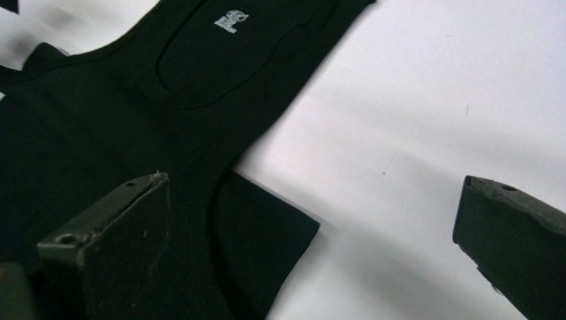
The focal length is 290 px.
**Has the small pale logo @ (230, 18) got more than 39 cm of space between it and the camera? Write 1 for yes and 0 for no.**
0

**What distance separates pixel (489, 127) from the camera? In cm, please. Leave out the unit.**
15.6

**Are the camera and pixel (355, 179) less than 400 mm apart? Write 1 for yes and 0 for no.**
1

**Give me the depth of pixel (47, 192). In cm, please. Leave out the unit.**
22.7

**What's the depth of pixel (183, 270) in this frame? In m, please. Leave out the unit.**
0.163

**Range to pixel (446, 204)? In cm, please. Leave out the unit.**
14.5

